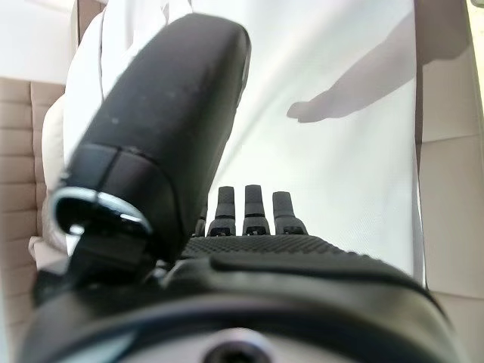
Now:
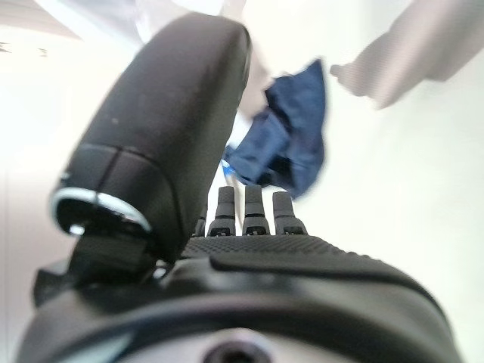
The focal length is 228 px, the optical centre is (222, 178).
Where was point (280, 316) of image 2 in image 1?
on the gripper
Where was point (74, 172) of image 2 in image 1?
on the gripper
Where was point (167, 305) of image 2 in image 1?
on the gripper
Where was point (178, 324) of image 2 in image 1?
on the gripper
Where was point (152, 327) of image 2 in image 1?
on the gripper
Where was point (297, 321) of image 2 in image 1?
on the gripper
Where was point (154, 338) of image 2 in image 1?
on the gripper
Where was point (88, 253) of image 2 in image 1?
on the gripper
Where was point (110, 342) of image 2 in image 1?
on the gripper
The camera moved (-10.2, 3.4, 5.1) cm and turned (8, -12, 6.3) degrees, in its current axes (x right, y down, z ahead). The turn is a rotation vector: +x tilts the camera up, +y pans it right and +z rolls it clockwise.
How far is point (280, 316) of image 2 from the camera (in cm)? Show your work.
Match in image 1: it moves with the camera, so can't triangulate
Estimated depth ≈ 4.7 cm
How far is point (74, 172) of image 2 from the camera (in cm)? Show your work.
Match in image 1: it moves with the camera, so can't triangulate
Estimated depth ≈ 5.2 cm
